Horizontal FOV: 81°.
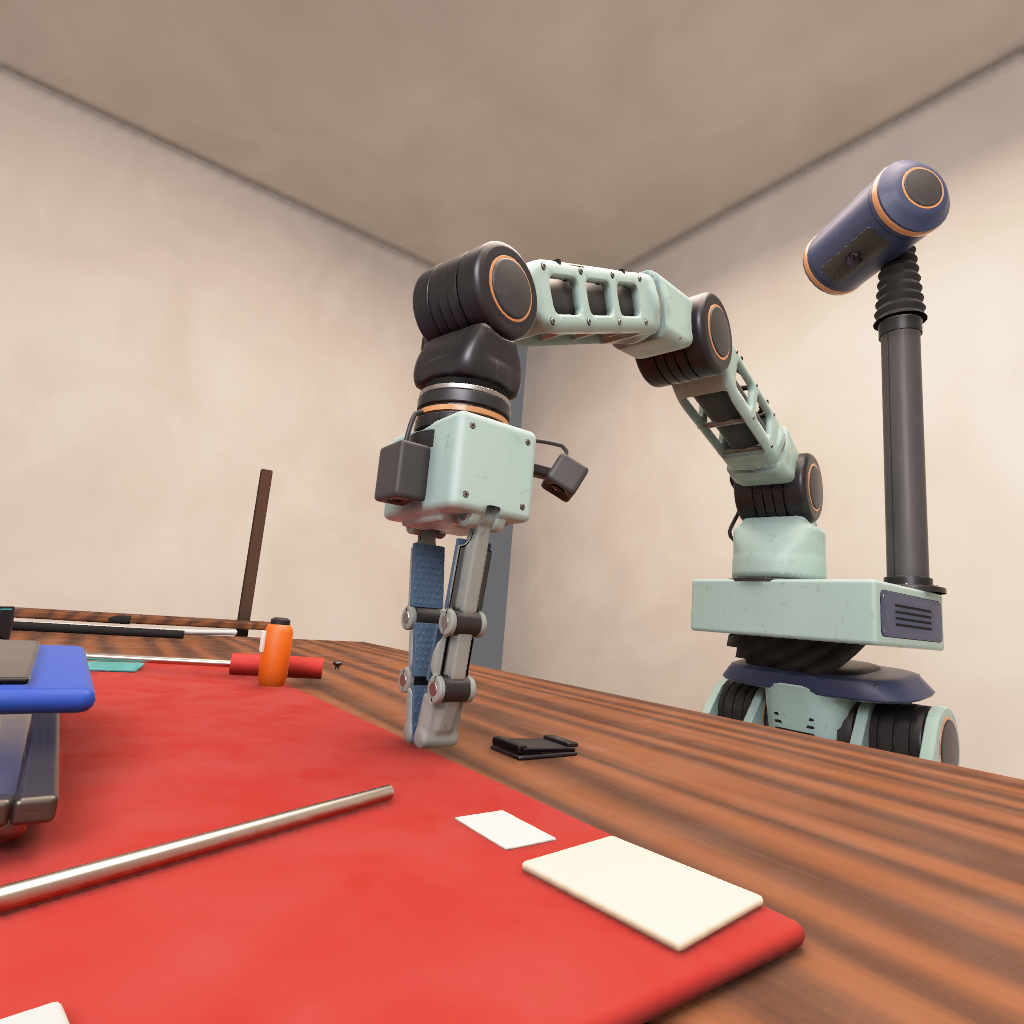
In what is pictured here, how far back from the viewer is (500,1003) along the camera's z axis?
0.130 metres

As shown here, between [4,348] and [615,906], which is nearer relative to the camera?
[615,906]

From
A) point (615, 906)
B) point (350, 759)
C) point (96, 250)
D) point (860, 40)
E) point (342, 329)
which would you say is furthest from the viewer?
point (342, 329)

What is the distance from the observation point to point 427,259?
2516 mm

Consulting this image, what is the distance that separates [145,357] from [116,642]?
1303mm

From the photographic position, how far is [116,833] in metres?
0.202

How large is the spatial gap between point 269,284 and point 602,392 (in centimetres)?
131.3

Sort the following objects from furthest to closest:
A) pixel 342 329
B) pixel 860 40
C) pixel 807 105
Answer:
pixel 342 329
pixel 807 105
pixel 860 40

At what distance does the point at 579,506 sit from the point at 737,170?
4.162ft

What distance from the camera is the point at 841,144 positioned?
1.763 meters

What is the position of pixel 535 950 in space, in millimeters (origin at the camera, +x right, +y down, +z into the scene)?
(6, 111, 152)

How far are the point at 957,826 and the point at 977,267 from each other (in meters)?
1.622

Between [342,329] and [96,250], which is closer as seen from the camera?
[96,250]

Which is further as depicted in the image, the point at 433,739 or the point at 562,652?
the point at 562,652

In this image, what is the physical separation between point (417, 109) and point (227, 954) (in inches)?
81.99

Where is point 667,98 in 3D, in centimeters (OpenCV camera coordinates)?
(43.0, -114.4, 165.8)

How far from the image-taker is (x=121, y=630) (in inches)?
40.88

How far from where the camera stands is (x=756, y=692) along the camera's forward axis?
997 mm

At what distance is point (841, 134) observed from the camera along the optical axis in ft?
5.671

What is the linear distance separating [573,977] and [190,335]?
2.229m

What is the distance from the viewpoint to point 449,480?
1.146 feet

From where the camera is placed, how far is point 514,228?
2268 mm

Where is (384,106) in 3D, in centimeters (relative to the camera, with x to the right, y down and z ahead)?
(-37.5, -119.2, 176.2)
